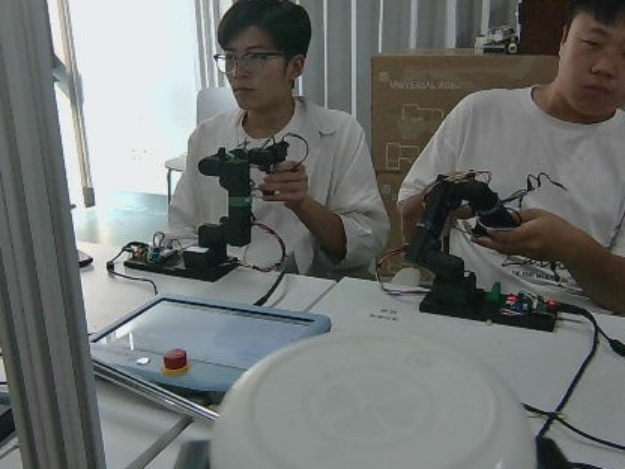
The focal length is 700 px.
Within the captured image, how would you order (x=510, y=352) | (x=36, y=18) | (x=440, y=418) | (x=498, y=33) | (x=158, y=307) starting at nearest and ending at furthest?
(x=440, y=418) < (x=36, y=18) < (x=510, y=352) < (x=158, y=307) < (x=498, y=33)

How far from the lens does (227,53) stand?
1577 mm

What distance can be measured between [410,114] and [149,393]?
2272 millimetres

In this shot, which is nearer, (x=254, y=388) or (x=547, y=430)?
(x=254, y=388)

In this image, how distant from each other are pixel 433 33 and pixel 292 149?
192.1cm

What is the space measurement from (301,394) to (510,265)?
4.173ft

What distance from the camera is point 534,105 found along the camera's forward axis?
56.62 inches

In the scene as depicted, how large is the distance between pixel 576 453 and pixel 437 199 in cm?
47.5

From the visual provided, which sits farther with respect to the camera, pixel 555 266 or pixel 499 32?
pixel 499 32

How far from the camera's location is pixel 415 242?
1.103 meters

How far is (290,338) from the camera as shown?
938mm

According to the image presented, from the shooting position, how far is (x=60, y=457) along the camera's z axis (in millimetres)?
523

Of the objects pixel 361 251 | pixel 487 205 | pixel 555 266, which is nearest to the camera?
pixel 487 205

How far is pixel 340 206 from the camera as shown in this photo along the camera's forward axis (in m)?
1.561

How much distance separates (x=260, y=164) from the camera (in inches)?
50.74

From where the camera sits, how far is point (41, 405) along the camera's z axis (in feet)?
1.678

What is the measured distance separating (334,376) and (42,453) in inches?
18.37

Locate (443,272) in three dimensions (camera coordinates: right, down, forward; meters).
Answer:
(0.203, 0.059, 1.083)

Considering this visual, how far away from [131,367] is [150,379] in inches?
1.48

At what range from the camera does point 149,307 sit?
106.0 cm

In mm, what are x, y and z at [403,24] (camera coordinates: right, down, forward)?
(425, -982, 3253)

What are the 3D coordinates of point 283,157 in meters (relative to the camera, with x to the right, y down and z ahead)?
(-0.055, -0.147, 1.319)

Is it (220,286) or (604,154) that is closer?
(220,286)
